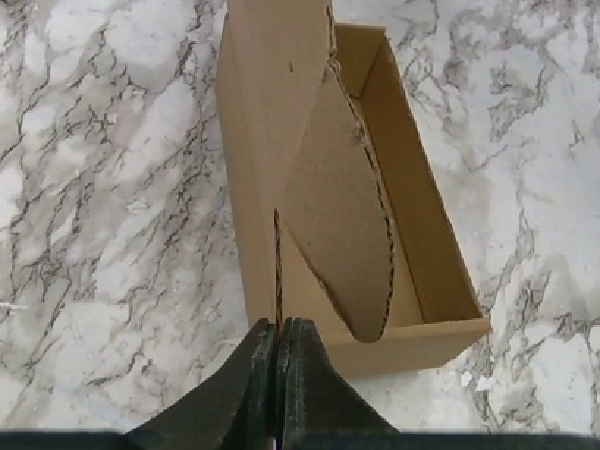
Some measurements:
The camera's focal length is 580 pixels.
Distance of the spot at [68, 271] from the lens in millimetres?

272

Distance of the spot at [298, 307] from the lens in millimetres?

273

Distance of the spot at [478, 54] from the lens in millimetres?

410

Distance of the spot at [593, 326] from the lens in millimetres?

325

Distance of the spot at [134, 181] from the lens in millimetres?

302

Distance of the spot at [578, 100] from the lens in millimetres?

412

